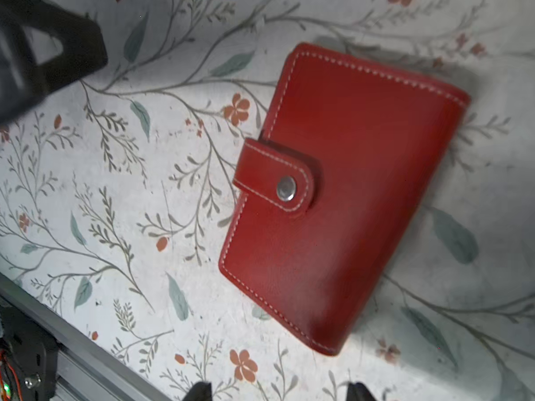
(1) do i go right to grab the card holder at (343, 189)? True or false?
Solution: true
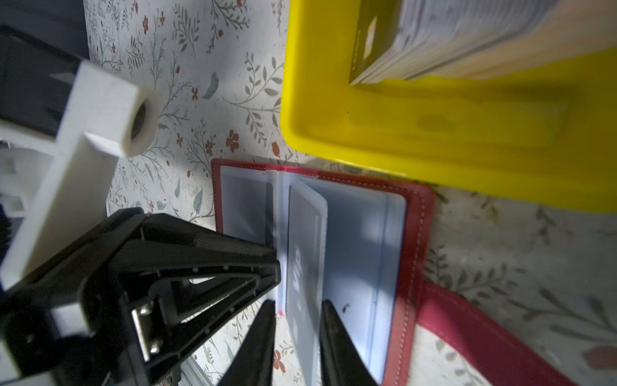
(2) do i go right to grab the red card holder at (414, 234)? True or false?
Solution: true
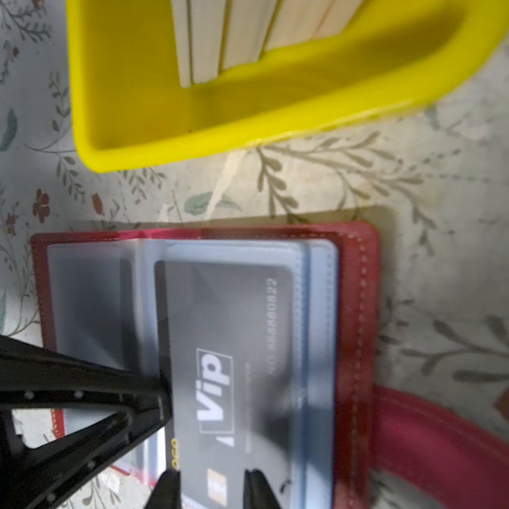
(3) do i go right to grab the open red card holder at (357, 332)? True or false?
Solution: true
